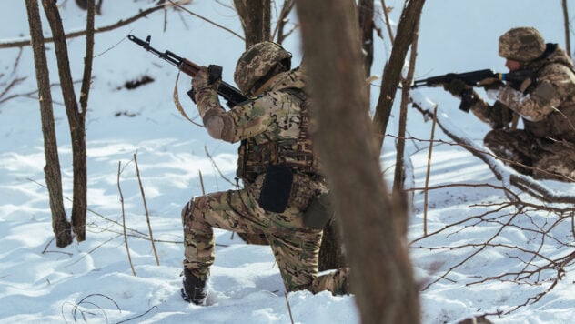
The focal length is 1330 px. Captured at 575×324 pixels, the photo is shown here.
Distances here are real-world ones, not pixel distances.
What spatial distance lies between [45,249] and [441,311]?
402 centimetres

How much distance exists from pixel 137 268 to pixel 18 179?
6.96 metres

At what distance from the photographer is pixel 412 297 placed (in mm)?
1261

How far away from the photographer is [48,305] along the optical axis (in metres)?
6.28

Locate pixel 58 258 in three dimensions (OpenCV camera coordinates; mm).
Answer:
(-1417, 594, 8227)

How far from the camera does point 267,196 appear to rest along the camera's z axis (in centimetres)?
617

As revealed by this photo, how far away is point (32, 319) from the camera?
19.0 ft

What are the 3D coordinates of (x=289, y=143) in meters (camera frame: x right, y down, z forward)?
(0.01, -0.09, 6.31)

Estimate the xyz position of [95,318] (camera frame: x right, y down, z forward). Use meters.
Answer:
(-0.85, 0.70, 5.89)

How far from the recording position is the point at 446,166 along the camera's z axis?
15.2m

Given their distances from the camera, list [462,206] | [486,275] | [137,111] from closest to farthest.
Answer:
[486,275] → [462,206] → [137,111]

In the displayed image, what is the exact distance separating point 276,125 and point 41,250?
9.65 ft

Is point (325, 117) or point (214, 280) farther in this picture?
point (214, 280)

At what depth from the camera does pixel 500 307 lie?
5312 mm

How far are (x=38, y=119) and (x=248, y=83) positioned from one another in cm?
1368

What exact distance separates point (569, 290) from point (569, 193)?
520 centimetres

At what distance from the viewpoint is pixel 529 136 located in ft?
39.9

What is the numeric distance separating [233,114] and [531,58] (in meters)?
5.78

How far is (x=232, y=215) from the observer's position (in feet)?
21.5

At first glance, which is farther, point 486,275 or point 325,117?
point 486,275

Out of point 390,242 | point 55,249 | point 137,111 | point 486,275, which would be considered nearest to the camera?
point 390,242

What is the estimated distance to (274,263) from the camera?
7.65m

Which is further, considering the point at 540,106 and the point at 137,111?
the point at 137,111
